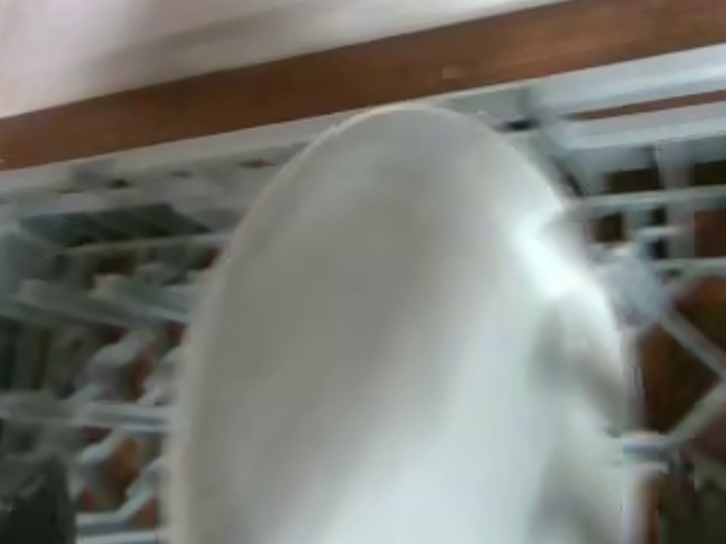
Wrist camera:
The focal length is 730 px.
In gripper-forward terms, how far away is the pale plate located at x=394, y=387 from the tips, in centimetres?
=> Approximately 9.5 centimetres.
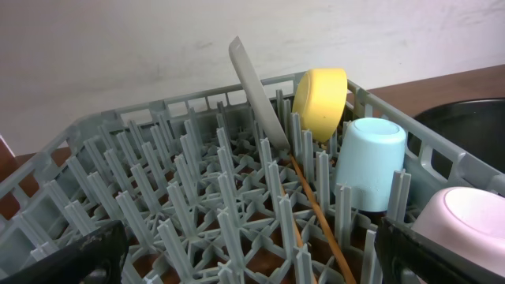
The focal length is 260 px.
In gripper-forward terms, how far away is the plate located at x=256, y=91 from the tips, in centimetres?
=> Approximately 24.3 centimetres.
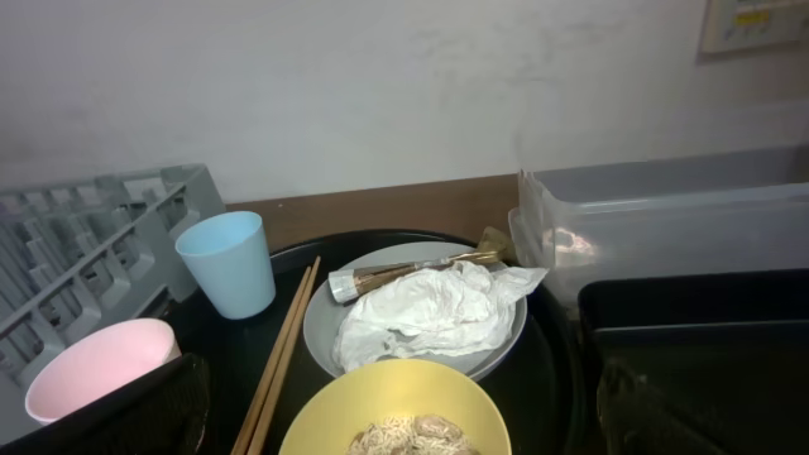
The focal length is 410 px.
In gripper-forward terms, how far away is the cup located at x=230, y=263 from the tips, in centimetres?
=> Approximately 23.7 centimetres.
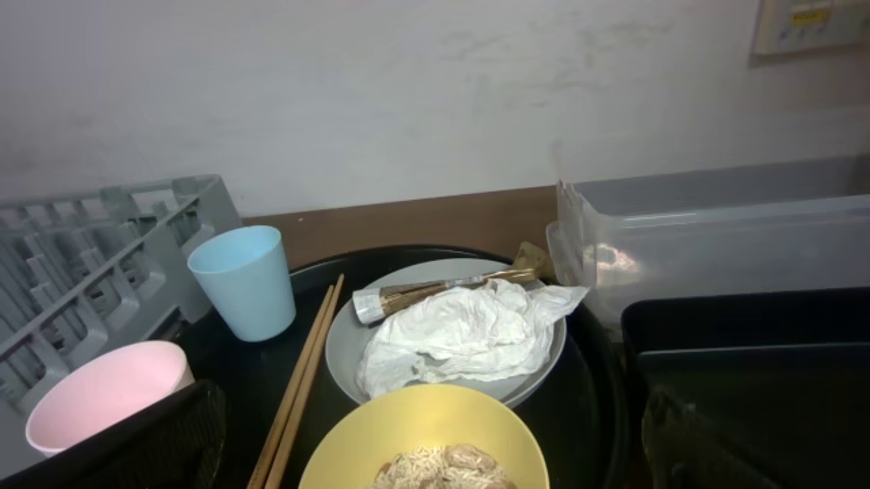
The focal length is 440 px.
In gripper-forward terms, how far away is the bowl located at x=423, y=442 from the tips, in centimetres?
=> Approximately 10.3 centimetres.
